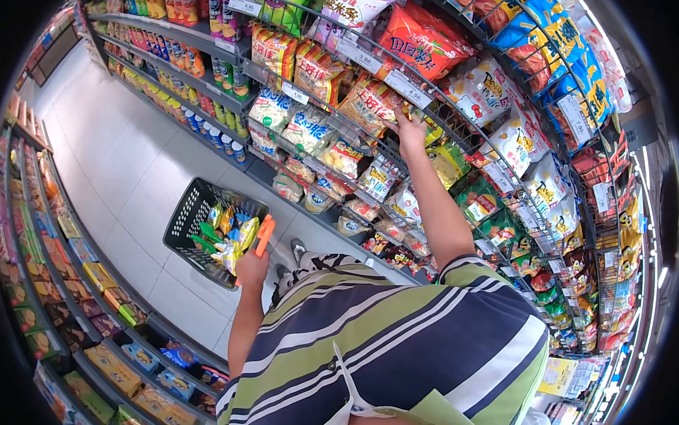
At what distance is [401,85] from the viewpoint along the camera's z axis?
0.391m

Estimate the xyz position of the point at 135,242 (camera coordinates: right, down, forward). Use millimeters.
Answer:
(-1574, 222, 1186)

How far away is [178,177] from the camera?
4.341 ft

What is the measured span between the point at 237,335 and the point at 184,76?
120.8 cm

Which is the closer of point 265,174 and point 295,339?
point 295,339

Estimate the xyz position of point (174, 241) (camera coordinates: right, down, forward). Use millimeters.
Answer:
(-818, 141, 893)

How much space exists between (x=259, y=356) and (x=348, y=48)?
588 millimetres

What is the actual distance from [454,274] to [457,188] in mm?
574

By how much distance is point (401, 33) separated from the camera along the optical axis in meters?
0.301

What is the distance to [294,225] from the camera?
158.3 cm

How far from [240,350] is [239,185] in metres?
1.335

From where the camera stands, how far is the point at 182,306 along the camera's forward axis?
1154mm

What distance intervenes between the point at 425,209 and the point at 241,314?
18.54 inches

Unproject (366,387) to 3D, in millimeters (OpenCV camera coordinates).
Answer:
(27, 167, 168)

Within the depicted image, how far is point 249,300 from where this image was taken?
0.495m

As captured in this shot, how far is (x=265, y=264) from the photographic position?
0.614 meters

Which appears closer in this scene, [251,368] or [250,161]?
[251,368]

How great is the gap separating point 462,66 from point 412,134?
0.269 metres

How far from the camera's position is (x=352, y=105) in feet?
1.792

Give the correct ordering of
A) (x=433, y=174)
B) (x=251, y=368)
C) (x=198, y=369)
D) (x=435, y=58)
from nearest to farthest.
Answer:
(x=251, y=368)
(x=435, y=58)
(x=433, y=174)
(x=198, y=369)

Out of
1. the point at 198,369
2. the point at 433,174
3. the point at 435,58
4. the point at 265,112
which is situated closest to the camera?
the point at 435,58

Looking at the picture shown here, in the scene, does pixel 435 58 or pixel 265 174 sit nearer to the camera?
pixel 435 58

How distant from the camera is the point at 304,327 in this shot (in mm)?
326
